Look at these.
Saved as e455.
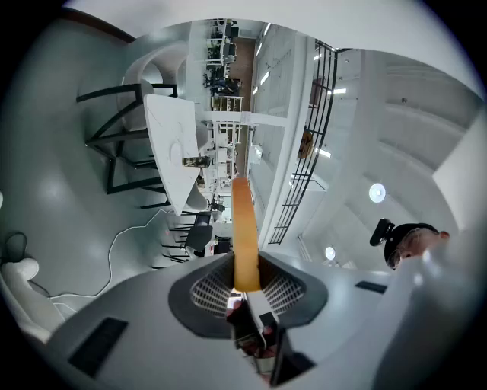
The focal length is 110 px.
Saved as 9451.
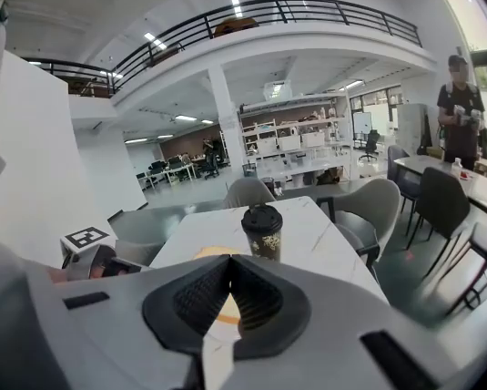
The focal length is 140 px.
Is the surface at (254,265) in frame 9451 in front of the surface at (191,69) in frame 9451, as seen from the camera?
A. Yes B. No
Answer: A
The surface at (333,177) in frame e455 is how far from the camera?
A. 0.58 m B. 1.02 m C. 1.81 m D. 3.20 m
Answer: D
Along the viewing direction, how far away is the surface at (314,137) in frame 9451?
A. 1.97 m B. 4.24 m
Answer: A
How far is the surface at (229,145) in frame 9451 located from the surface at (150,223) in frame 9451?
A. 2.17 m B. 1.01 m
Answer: A
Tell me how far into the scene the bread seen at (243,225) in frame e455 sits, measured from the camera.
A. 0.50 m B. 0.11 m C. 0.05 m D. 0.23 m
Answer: B
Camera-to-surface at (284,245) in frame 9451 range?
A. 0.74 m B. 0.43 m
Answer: B
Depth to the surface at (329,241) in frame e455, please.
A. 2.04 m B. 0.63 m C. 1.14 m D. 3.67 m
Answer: D
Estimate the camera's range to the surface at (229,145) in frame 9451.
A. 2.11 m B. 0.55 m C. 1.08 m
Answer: A
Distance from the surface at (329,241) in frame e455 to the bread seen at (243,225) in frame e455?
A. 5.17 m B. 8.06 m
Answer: A
